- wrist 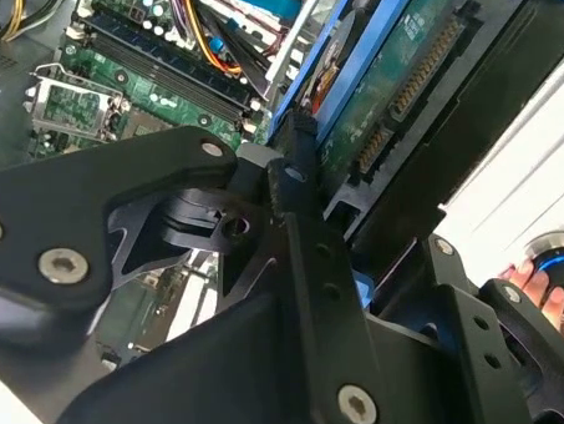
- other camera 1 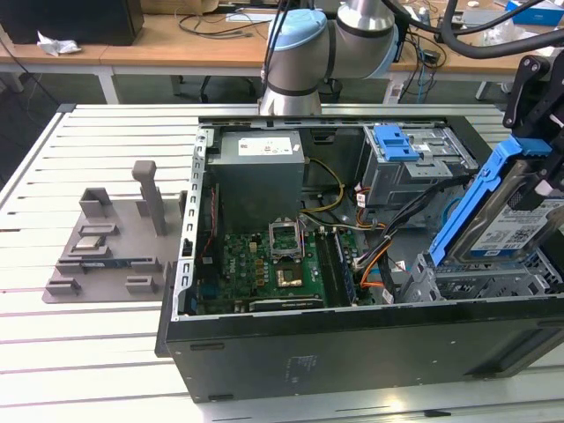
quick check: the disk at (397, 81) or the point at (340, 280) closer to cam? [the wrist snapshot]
The point at (340, 280)

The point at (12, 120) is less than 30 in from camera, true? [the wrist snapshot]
Yes

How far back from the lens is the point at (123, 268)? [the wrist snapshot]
3.9 in

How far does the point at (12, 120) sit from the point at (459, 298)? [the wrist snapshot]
15.8 in

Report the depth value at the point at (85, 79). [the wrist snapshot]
15.6 in

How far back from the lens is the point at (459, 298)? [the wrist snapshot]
3.8 in

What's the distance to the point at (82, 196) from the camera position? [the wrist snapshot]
3.2 in

